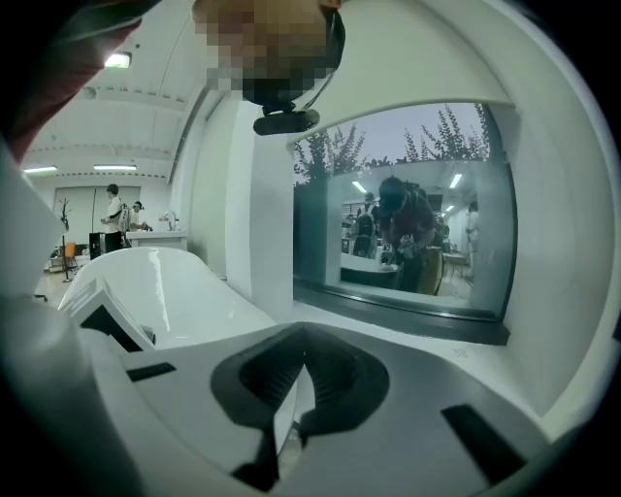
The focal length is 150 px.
The camera sees the point at (233, 151) at a depth of 49.0 cm.
Looking through the camera, the point at (310, 288) is about 72.3 cm away.
Relative to the camera, the point at (204, 253) sits at a depth of 125.2 cm.
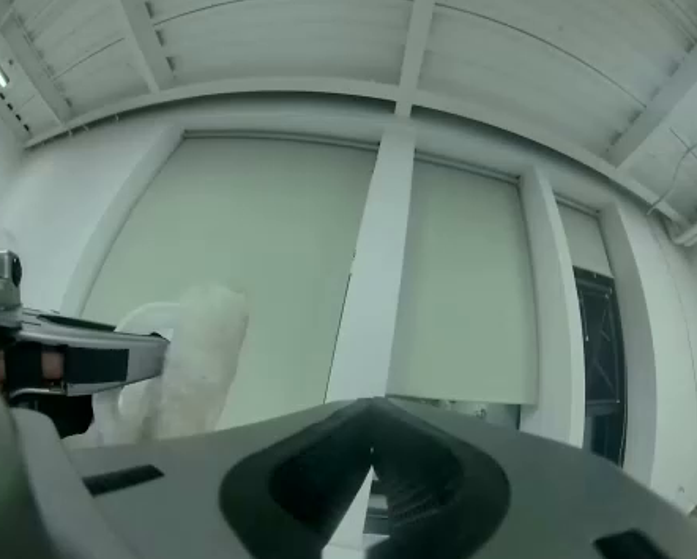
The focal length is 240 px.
The camera sees the point at (447, 302) at a depth of 103.7 cm.
Looking through the camera, the point at (475, 150) is about 128.6 cm away.
Relative to the camera, the point at (421, 130) sits at a depth of 127.4 cm.
